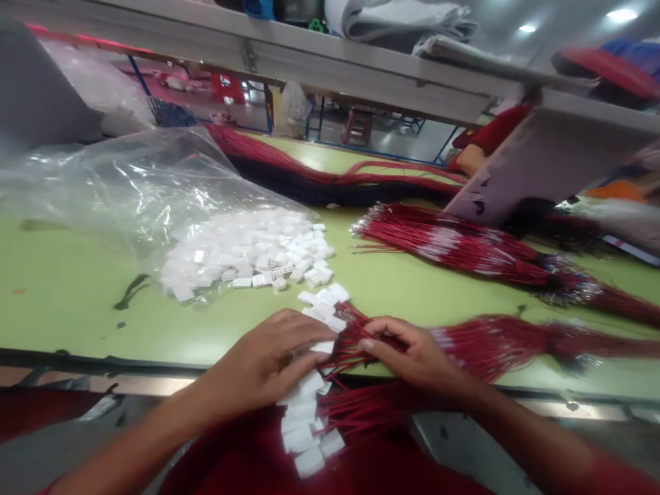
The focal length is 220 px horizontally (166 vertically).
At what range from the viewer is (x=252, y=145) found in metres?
0.758

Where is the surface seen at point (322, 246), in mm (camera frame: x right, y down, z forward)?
(-14, -1, 440)

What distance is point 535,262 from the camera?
1.510 feet

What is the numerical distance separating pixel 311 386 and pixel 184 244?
1.161ft

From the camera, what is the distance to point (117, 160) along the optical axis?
33.5 centimetres

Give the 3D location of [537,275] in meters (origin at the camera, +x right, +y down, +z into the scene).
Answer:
(0.391, 0.071, 0.375)

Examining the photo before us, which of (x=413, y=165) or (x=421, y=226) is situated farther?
(x=413, y=165)

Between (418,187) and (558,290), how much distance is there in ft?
1.601

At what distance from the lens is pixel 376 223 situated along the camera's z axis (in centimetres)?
49.3

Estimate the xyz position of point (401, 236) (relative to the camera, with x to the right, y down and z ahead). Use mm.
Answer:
(158, -32, 463)

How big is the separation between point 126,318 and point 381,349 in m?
0.348

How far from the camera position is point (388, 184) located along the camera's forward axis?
649mm

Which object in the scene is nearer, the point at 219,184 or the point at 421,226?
the point at 219,184

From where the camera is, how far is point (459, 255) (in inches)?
16.38

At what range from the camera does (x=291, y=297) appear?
14.62 inches

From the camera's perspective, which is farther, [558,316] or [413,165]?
[413,165]

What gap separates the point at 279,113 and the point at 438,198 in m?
1.855

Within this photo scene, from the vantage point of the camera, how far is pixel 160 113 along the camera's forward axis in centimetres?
77.0

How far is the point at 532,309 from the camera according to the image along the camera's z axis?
0.398m

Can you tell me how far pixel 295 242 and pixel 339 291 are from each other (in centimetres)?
15.1

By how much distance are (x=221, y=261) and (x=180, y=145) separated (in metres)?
0.279
